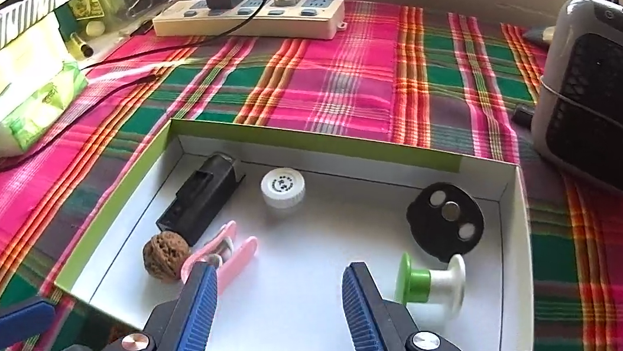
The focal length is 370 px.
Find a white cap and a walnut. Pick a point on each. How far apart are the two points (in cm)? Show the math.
White cap: pixel (282, 189), depth ≈ 21.7 cm
Walnut: pixel (164, 253), depth ≈ 19.0 cm
Offset across the image ≈ 7.3 cm
Depth offset = 21.7 − 19.0 = 2.7 cm
Distance = √(offset across the image² + depth offset²) = √(7.3² + 2.7²) = 7.8 cm
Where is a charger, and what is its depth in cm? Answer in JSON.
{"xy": [250, 18], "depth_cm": 39.5}
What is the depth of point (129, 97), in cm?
35.4
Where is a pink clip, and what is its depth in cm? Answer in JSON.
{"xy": [229, 251], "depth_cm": 20.1}
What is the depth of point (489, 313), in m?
0.161
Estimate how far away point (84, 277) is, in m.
0.189
